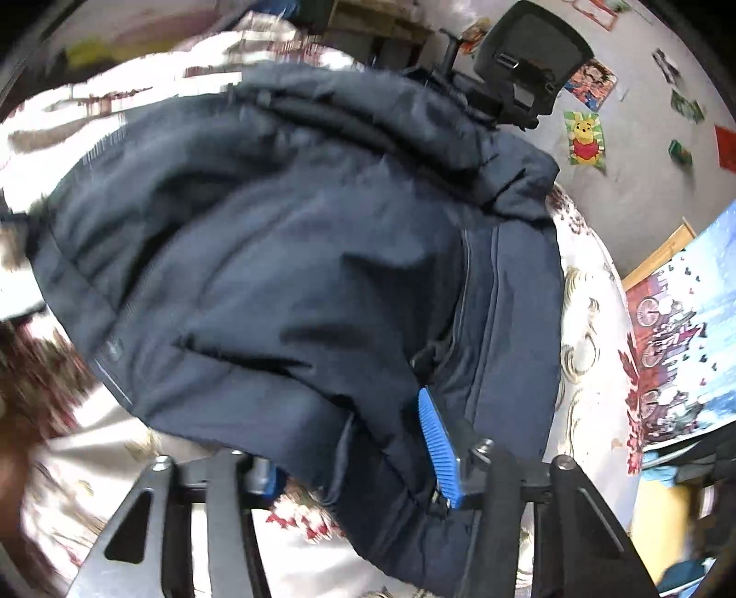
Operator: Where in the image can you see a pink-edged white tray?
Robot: I can't answer that: there isn't a pink-edged white tray in the photo.
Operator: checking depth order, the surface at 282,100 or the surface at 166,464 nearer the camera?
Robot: Checking the surface at 282,100 against the surface at 166,464, the one with less depth is the surface at 166,464.
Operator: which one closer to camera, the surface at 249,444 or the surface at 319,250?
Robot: When the surface at 249,444 and the surface at 319,250 are compared by distance to the camera, the closer is the surface at 249,444.
